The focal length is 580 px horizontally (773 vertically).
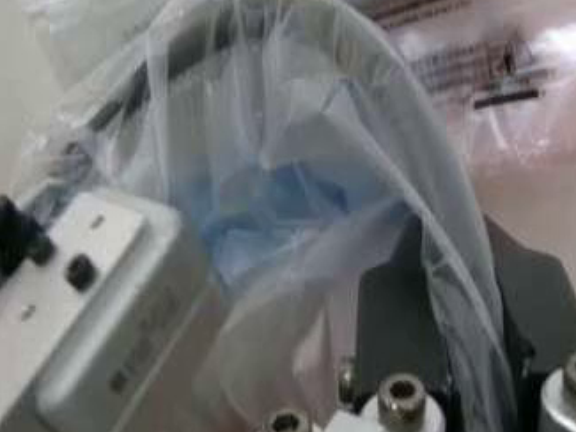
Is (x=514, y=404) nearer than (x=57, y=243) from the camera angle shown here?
Yes

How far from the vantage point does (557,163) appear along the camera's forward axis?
0.32 m

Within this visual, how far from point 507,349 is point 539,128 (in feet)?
0.83

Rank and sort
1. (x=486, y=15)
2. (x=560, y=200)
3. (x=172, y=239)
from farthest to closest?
1. (x=560, y=200)
2. (x=486, y=15)
3. (x=172, y=239)

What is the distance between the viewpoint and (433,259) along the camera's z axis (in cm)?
10.3

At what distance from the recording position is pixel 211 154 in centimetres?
16.3

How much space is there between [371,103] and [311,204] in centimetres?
3.5

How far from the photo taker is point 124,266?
0.14 meters

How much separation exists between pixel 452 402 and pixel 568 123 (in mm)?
260

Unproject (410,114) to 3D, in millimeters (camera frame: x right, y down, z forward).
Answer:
(24, -15, 112)

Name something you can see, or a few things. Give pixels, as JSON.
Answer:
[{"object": "see-through garbage bag", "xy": [300, 167]}]

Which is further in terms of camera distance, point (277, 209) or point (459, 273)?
point (277, 209)

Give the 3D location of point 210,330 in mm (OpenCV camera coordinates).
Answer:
(-19, 22, 151)

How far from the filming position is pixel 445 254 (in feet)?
0.32

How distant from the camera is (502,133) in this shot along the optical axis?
1.077ft

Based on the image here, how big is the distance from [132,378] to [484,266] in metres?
0.08

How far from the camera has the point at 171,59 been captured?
163mm

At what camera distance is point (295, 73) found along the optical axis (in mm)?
133
